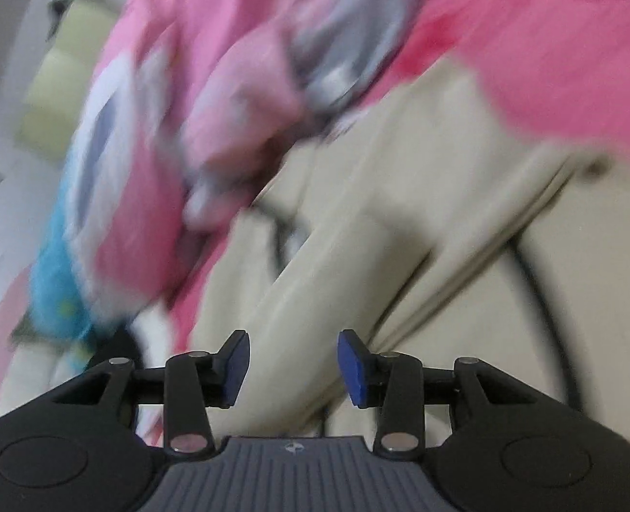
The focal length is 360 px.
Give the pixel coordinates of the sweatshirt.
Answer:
(395, 284)

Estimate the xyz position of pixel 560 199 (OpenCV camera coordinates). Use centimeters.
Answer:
(12.3, -2.8, 14.9)

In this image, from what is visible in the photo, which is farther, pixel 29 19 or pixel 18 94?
pixel 18 94

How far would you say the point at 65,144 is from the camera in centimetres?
175.7

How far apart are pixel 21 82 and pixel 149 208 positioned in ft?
7.882

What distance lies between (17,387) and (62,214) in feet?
2.646

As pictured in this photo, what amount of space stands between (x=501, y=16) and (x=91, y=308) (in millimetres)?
861

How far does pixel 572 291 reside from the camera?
0.130 meters

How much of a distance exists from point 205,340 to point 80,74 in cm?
201.0

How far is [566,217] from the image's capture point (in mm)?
144

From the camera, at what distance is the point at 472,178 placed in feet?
0.644

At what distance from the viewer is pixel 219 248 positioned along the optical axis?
2.046 feet

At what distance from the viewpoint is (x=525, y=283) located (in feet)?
0.505

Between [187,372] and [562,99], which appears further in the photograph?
[562,99]

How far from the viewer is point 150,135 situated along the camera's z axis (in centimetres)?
52.8

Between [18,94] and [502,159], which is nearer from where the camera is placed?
[502,159]

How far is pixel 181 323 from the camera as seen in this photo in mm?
641

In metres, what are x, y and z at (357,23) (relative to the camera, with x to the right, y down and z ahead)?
(0.057, -0.290, 0.383)
